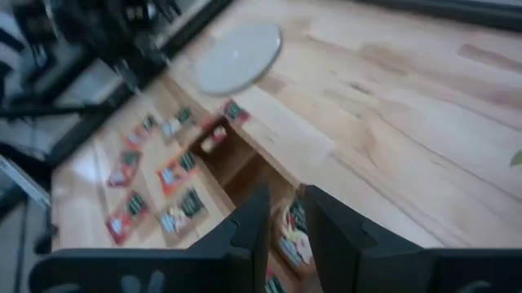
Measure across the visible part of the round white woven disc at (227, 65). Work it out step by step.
Physical size ≈ 19.1 cm
Endpoints: (199, 84), (280, 32)
Apparent size = √((280 - 199)² + (84 - 32)²) = 96 px
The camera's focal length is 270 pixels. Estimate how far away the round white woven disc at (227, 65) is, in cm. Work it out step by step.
Depth = focal length × physical size / apparent size = 270 × 19.1 / 96 = 53.7 cm
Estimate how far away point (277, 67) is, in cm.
46.8
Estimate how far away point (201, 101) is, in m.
0.521
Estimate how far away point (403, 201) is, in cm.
27.0
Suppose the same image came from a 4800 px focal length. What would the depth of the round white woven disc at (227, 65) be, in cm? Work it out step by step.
Depth = focal length × physical size / apparent size = 4800 × 19.1 / 96 = 955.0 cm
